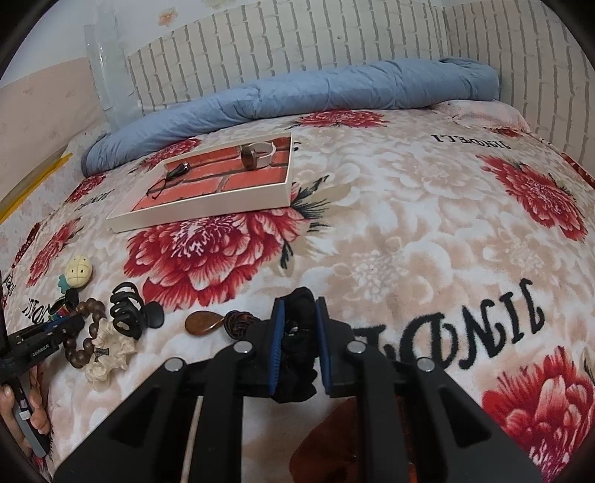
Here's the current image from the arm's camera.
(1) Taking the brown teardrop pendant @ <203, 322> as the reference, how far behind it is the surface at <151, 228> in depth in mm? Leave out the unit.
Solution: 128
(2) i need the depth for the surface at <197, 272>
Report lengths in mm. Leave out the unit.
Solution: 227
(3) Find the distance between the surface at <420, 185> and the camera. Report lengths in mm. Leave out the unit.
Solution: 280
